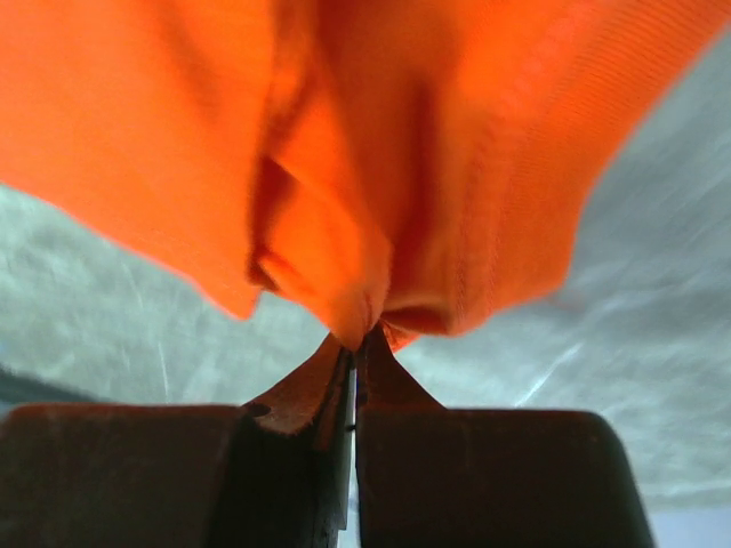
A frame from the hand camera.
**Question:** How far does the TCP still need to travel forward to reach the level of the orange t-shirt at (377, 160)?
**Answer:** 0.6 centimeters.

